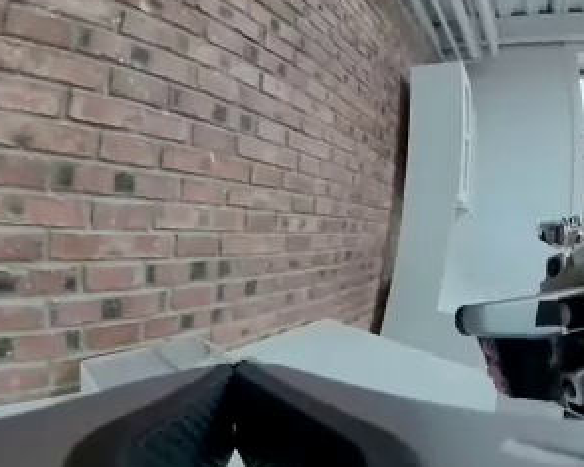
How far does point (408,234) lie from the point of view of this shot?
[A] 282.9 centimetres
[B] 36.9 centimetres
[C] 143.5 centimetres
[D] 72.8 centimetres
[C] 143.5 centimetres
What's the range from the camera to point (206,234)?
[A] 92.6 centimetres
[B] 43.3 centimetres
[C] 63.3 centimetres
[C] 63.3 centimetres
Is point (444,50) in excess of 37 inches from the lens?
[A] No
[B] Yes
[B] Yes
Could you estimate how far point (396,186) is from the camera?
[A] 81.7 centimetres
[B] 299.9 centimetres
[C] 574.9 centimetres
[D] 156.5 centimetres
[D] 156.5 centimetres
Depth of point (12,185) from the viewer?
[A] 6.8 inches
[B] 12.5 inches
[B] 12.5 inches
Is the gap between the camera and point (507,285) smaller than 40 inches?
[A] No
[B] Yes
[A] No
